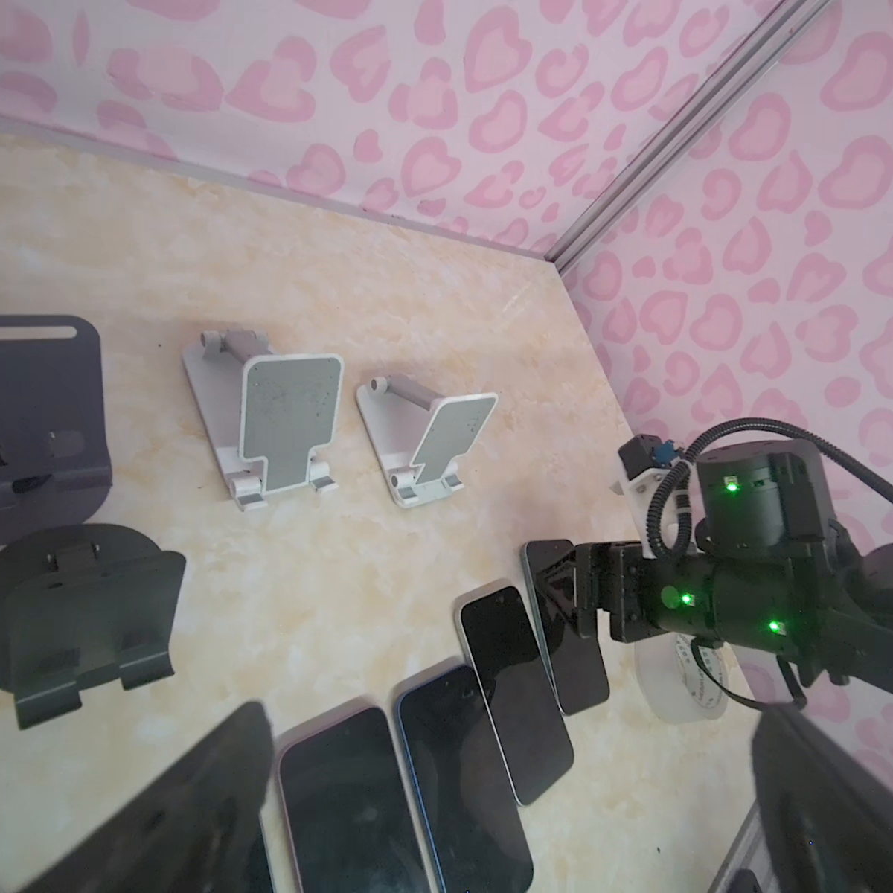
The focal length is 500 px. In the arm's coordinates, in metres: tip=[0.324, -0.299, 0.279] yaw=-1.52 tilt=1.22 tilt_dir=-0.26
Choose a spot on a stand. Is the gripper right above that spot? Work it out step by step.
Stand: pixel (76, 593)
Going straight down, the gripper lands at: (188, 800)
Offset right in the picture ≈ -0.081 m
Offset up in the picture ≈ 0.060 m
Picture right, in the arm's axes = (cos(yaw), sin(yaw)) = (cos(-1.52), sin(-1.52)) = (0.051, -0.999)
Picture up, in the arm's axes = (-sin(yaw), cos(yaw)) = (0.999, 0.051)
Move = offset right × picture right + offset up × picture up = -0.081 × (0.051, -0.999) + 0.060 × (0.999, 0.051) = (0.056, 0.084) m
New position = tip + move = (0.324, -0.299) + (0.056, 0.084) = (0.380, -0.215) m
Length of the move = √(0.056² + 0.084²) = 0.101 m
Lined up (within 0.02 m)? 0.101 ≥ 0.02, so no
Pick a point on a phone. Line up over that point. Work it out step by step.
Phone: pixel (448, 736)
Going straight down, the gripper lands at: (188, 800)
Offset right in the picture ≈ 0.152 m
Offset up in the picture ≈ 0.040 m
Picture right, in the arm's axes = (cos(yaw), sin(yaw)) = (cos(-1.52), sin(-1.52)) = (0.051, -0.999)
Picture up, in the arm's axes = (-sin(yaw), cos(yaw)) = (0.999, 0.051)
Move = offset right × picture right + offset up × picture up = 0.152 × (0.051, -0.999) + 0.040 × (0.999, 0.051) = (0.048, -0.150) m
New position = tip + move = (0.324, -0.299) + (0.048, -0.150) = (0.372, -0.449) m
Length of the move = √(0.048² + (-0.150)²) = 0.157 m
Lined up to begin with (within 0.02 m)? 0.157 ≥ 0.02, so no
